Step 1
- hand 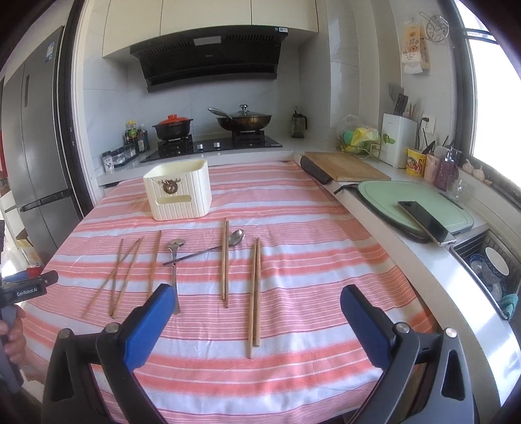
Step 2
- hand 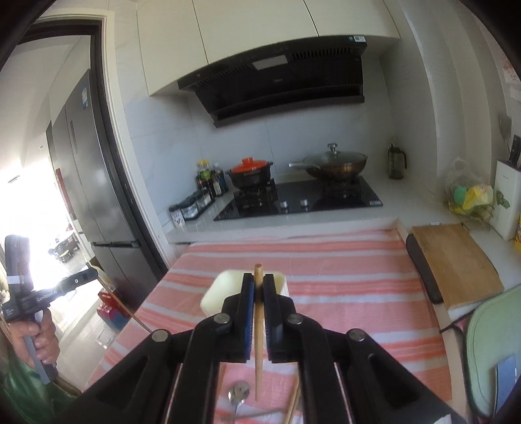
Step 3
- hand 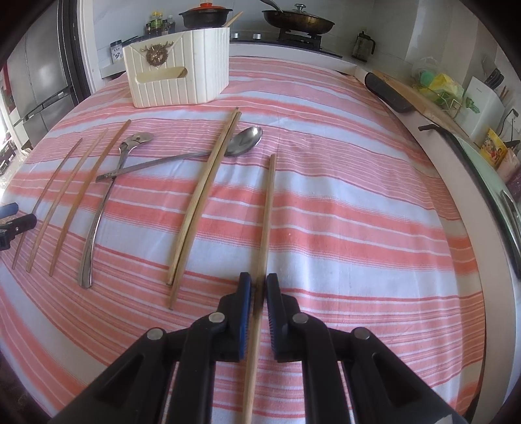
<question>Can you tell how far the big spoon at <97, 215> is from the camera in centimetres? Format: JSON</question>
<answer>{"estimate_cm": 13.9}</answer>
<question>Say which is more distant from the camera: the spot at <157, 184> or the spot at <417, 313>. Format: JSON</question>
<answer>{"estimate": "spot at <157, 184>"}</answer>
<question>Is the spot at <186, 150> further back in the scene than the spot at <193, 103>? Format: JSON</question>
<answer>{"estimate": false}</answer>
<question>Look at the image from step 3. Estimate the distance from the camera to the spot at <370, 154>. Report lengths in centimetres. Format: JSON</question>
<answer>{"estimate_cm": 21.4}</answer>
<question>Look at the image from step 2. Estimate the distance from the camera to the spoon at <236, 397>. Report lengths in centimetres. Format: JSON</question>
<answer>{"estimate_cm": 28.0}</answer>
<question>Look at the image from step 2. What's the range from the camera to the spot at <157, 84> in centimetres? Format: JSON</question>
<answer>{"estimate_cm": 74.5}</answer>
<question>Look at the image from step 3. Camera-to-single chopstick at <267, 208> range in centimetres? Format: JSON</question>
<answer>{"estimate_cm": 15.6}</answer>
